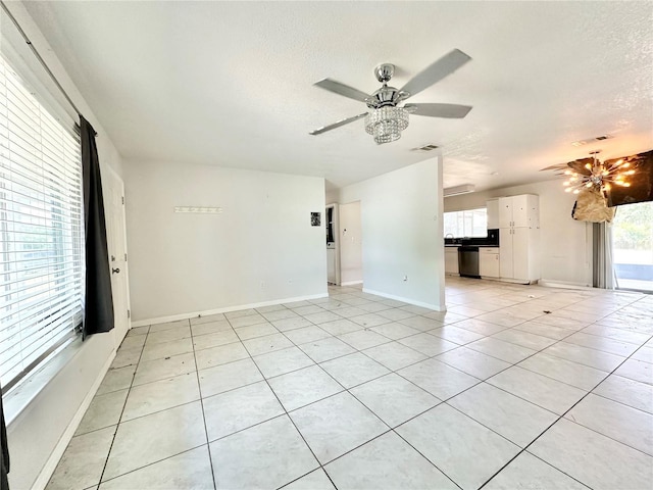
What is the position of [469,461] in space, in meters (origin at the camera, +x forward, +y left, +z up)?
(1.41, -0.78, -1.19)

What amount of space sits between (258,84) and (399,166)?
126 inches

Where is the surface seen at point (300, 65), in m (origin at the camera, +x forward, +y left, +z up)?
(1.83, 0.19, 1.27)

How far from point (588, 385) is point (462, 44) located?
9.08 ft

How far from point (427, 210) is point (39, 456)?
4.62 meters

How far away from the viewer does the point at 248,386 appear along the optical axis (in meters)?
2.19

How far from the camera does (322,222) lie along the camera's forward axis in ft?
17.4

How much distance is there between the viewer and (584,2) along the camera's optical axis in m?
1.39

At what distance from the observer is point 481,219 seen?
748 cm

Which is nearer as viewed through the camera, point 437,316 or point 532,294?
point 437,316

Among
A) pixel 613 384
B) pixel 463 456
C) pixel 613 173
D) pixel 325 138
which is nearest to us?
pixel 463 456

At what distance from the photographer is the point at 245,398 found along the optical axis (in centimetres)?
202

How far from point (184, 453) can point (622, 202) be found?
7776 millimetres

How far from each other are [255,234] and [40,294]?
10.7ft

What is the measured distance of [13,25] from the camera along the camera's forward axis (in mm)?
1258

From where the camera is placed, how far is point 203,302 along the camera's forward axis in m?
4.29

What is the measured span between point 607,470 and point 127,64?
3.78 meters

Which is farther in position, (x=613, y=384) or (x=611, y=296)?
(x=611, y=296)

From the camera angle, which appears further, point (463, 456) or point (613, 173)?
point (613, 173)

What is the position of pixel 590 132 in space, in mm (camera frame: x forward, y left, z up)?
(3164, -3246, 1388)

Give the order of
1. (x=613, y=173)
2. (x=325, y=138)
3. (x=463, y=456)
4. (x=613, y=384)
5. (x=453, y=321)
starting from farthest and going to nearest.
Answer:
(x=613, y=173) > (x=453, y=321) > (x=325, y=138) > (x=613, y=384) > (x=463, y=456)

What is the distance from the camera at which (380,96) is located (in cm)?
179

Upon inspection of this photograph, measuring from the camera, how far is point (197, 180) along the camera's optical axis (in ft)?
13.8
